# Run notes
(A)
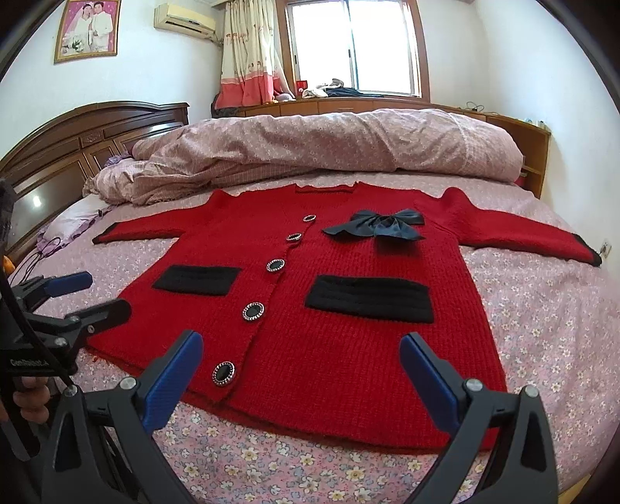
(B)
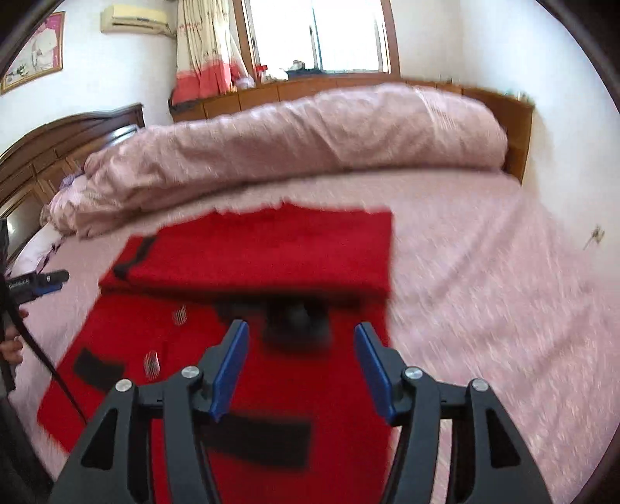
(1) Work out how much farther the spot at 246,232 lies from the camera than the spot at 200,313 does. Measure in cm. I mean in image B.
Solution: approximately 11.2 centimetres
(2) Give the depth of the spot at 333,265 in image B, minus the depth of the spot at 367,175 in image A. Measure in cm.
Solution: -32.5 centimetres
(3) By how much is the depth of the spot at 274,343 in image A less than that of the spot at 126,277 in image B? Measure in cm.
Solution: 9.2 centimetres
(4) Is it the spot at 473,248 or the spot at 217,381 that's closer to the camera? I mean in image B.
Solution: the spot at 217,381
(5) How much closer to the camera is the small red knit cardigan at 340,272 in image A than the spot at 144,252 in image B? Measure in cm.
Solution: 7.2 centimetres
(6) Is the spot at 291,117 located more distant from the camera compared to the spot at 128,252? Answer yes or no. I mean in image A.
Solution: yes
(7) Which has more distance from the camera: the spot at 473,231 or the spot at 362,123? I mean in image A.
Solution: the spot at 362,123
